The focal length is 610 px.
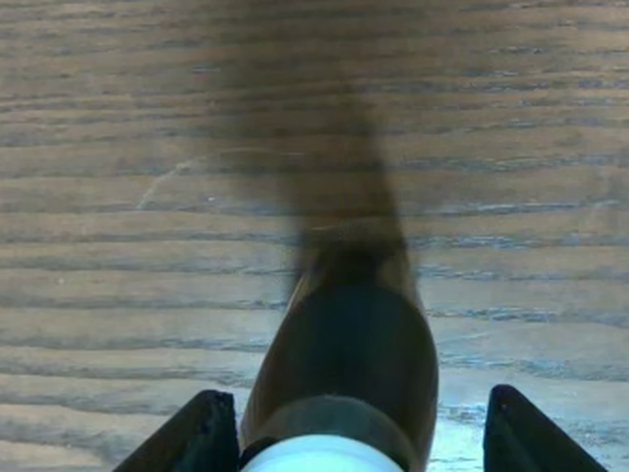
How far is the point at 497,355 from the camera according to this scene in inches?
6.80

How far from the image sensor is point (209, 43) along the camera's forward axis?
0.551 ft

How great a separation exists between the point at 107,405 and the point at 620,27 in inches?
7.20

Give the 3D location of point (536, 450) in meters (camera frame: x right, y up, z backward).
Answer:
(0.026, -0.025, -0.071)

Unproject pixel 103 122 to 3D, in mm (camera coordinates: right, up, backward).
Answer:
(-60, 33, -175)

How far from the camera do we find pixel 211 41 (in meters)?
0.168

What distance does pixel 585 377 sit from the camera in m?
0.171

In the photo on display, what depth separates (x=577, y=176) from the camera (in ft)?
0.532

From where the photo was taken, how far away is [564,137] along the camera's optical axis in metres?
0.161

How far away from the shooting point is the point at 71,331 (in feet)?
0.612

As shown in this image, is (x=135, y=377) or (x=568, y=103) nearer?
(x=568, y=103)

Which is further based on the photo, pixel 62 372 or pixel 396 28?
pixel 62 372

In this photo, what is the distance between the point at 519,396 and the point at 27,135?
15.4cm

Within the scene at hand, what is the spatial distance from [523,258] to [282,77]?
84 millimetres

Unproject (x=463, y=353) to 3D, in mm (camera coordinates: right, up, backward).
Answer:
(43, -34, -174)

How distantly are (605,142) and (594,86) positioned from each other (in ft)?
0.051

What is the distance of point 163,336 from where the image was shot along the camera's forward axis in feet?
0.602

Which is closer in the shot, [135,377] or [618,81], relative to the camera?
[618,81]

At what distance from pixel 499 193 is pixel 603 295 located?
0.041 metres

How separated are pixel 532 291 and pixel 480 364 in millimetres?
26

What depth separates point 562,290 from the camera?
0.168 metres
